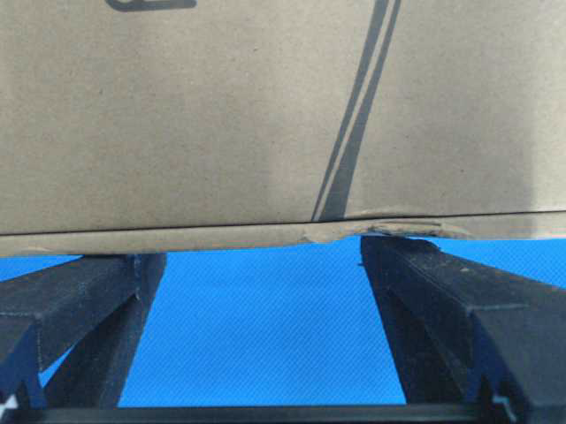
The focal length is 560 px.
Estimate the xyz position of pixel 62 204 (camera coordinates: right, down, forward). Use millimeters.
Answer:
(-46, -1, 122)

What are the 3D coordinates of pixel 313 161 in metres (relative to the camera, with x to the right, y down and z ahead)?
(0.009, -0.010, 0.119)

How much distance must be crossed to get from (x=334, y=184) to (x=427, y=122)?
0.076ft

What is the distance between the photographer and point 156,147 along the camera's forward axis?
12.0 centimetres

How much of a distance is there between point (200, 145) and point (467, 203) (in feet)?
0.192

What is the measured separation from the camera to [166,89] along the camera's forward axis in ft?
0.387

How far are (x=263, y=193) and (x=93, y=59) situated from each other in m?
0.045

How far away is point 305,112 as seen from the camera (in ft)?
0.387

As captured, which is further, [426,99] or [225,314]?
[225,314]

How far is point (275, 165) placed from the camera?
12.0cm

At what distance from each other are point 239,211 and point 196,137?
18 millimetres

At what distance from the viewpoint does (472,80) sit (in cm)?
11.7

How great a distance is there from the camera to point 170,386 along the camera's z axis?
20.7cm

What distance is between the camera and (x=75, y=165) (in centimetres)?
12.1

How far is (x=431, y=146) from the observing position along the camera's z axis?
0.390 ft

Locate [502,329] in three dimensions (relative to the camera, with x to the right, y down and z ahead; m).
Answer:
(0.034, 0.018, 0.083)

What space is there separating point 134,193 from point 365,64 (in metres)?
0.056

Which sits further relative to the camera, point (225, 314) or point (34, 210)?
point (225, 314)

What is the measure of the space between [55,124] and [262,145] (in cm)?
4.5

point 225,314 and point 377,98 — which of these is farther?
point 225,314

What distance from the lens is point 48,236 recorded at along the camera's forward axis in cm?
12.2
